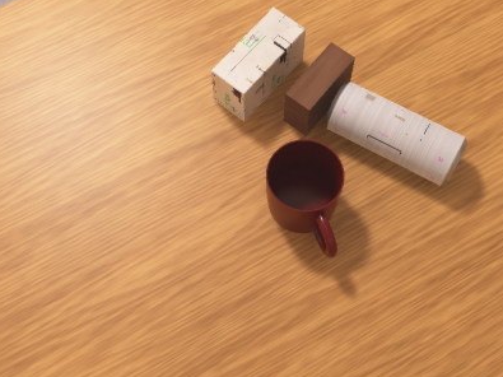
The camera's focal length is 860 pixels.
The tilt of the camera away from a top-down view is 22 degrees.
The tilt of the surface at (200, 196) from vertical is 90 degrees.
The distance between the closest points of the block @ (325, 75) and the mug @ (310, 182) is 4 cm.
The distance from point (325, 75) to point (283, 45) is 5 cm.
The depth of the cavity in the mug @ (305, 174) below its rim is 6 cm.
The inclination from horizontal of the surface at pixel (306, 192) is 0 degrees.
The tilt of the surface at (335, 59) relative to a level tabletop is 0 degrees.
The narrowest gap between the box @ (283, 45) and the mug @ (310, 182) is 7 cm.
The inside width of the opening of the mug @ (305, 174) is 7 cm.
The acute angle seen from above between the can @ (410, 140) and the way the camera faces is 60 degrees.
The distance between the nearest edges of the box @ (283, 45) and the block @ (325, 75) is 3 cm.
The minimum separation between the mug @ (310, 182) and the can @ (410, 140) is 4 cm.
